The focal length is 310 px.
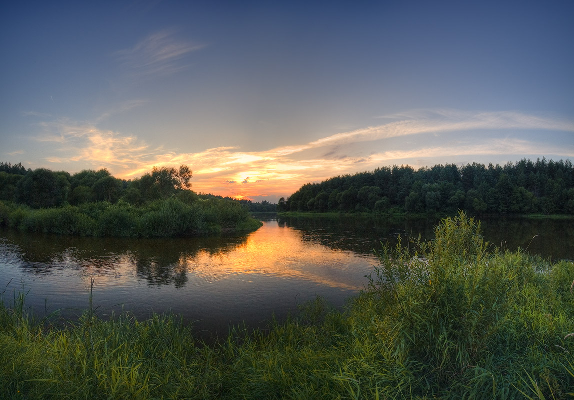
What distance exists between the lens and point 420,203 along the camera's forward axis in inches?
2906

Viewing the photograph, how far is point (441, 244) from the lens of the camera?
16.3 ft

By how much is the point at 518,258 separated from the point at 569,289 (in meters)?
1.89

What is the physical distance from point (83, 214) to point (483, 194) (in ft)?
252

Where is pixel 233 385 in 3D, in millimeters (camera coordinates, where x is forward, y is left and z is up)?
(4426, 778, -2683)

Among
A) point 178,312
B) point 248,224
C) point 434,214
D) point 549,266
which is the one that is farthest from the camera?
point 434,214

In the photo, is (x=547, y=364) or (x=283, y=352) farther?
(x=283, y=352)

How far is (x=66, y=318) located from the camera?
8289mm

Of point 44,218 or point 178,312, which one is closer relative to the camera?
point 178,312

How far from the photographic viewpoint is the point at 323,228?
142 ft

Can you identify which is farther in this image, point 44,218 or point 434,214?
point 434,214

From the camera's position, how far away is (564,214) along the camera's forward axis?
2457 inches

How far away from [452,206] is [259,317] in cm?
7333

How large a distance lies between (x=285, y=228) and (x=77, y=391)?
42.7 m

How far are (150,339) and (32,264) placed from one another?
547 inches

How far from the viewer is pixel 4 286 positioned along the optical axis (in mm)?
11445

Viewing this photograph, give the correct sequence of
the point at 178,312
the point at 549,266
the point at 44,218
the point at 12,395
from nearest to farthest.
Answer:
1. the point at 12,395
2. the point at 178,312
3. the point at 549,266
4. the point at 44,218

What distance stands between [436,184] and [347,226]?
134ft

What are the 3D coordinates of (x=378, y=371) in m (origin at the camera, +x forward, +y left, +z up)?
(3.91, -1.17, -2.19)

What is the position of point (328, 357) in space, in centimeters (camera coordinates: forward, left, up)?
(463, -63, -238)

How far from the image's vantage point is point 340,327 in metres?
6.35

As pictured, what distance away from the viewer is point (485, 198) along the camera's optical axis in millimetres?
69875

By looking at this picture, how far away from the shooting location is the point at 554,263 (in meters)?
14.2
